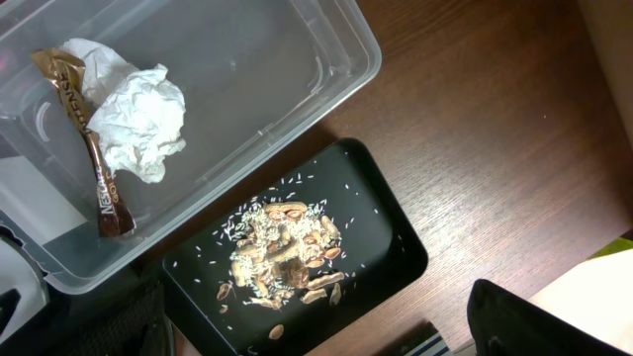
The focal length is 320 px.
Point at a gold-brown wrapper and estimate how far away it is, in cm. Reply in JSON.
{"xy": [62, 67], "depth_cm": 26.9}
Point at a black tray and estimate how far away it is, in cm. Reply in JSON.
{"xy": [381, 246], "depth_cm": 39.7}
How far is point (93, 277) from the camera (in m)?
0.25
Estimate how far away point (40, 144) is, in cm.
31.8
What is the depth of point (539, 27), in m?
0.39
